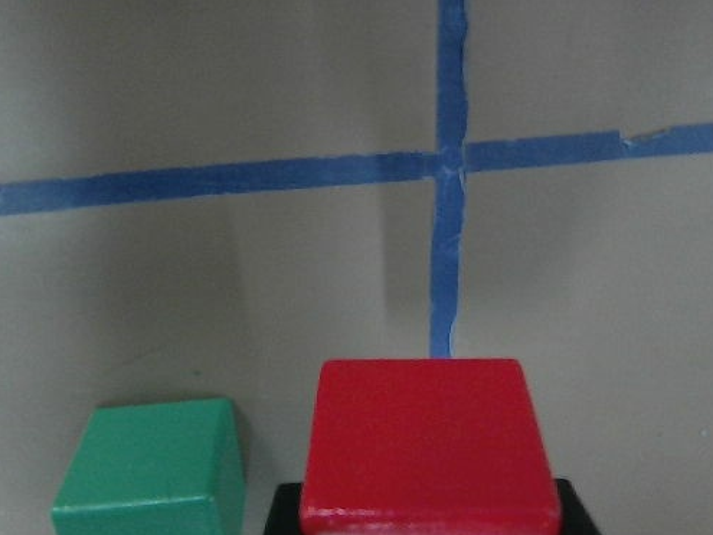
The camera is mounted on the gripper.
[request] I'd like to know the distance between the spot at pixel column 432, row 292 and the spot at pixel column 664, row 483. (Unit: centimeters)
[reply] approx 14.5cm
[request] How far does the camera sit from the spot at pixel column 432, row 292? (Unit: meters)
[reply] About 0.231m from the camera.
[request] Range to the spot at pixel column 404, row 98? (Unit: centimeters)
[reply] Somewhere near 20.1cm.
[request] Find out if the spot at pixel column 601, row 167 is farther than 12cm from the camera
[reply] Yes
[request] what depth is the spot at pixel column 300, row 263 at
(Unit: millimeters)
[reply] It's roughly 222mm from the lens.
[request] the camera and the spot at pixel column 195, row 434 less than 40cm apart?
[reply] Yes
